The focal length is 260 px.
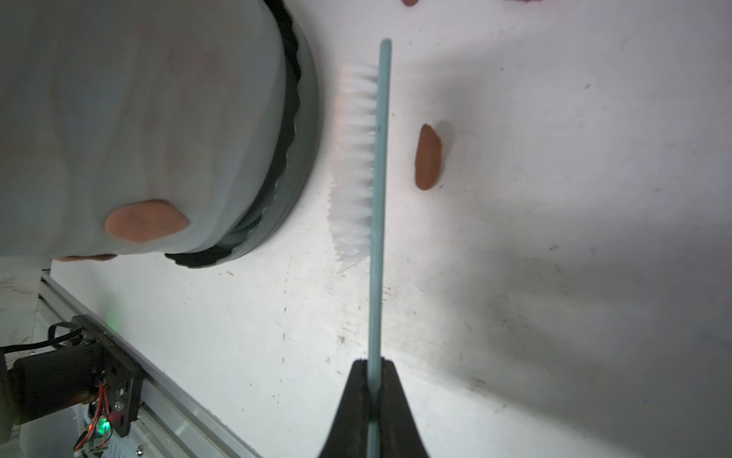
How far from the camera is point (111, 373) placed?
286mm

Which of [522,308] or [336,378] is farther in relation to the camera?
[336,378]

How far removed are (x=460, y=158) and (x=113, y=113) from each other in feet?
0.511

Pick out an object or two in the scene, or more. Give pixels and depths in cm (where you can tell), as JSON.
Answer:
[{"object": "brush", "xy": [376, 199]}, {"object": "loose blob", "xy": [429, 157], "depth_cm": 14.4}, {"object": "ceramic pot", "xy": [138, 119], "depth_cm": 10.6}, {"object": "black saucer", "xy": [307, 119], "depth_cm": 17.7}]

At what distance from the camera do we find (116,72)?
96 mm

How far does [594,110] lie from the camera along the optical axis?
116mm

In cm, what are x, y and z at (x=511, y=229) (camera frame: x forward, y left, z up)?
(12.8, -7.3, -0.1)

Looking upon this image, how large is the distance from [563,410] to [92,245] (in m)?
0.225

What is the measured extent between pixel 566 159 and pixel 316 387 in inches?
7.54

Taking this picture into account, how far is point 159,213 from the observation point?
0.409 feet

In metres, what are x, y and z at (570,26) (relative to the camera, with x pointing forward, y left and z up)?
(0.122, -0.098, 0.090)

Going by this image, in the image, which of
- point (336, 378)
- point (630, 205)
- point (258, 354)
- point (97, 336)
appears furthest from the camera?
point (97, 336)

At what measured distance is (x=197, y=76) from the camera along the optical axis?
0.120 metres

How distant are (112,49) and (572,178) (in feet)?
0.638

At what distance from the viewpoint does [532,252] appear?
0.407 ft

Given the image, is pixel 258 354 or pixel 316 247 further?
pixel 258 354

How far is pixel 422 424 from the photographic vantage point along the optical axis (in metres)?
0.142

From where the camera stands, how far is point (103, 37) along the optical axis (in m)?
0.092
